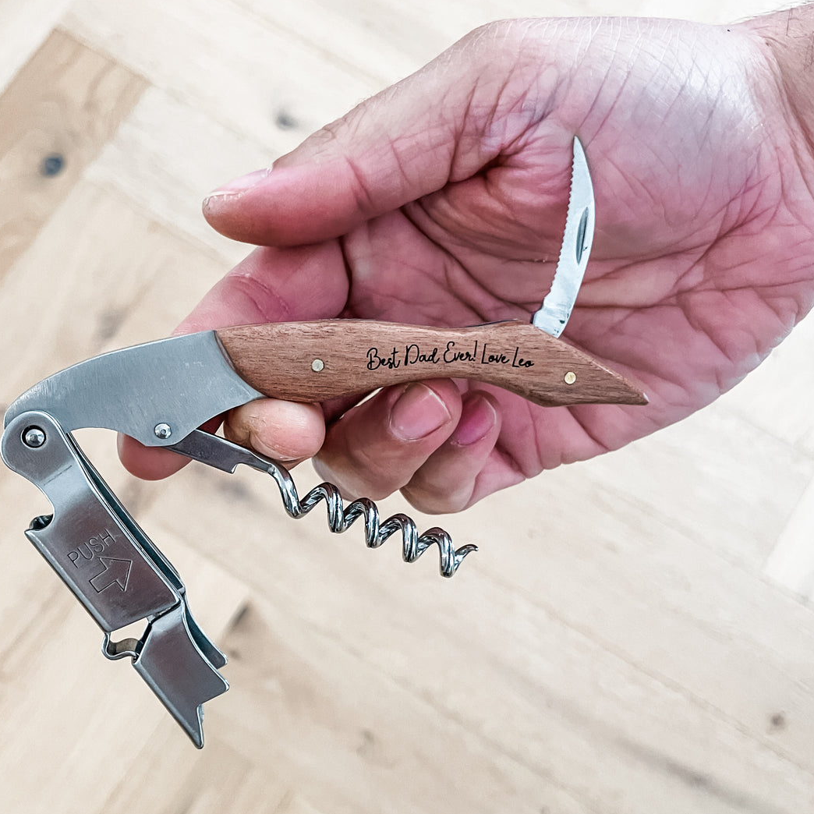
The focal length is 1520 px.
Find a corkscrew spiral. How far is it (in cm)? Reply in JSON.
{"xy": [333, 500], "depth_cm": 29.1}
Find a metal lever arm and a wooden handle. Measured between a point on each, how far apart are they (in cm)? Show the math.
Metal lever arm: at (114, 568), depth ≈ 27.2 cm
Wooden handle: at (415, 360), depth ≈ 27.5 cm
Offset in the image plane ≈ 6.5 cm
Depth offset = 27.5 - 27.2 = 0.3 cm
Straight-line distance = √(offset in the image plane² + depth offset²) = √(6.5² + 0.3²) = 6.5 cm
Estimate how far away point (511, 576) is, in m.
0.363
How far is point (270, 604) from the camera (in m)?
0.360
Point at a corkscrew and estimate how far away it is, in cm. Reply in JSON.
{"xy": [240, 378], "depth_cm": 27.6}
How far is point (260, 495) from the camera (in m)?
0.366
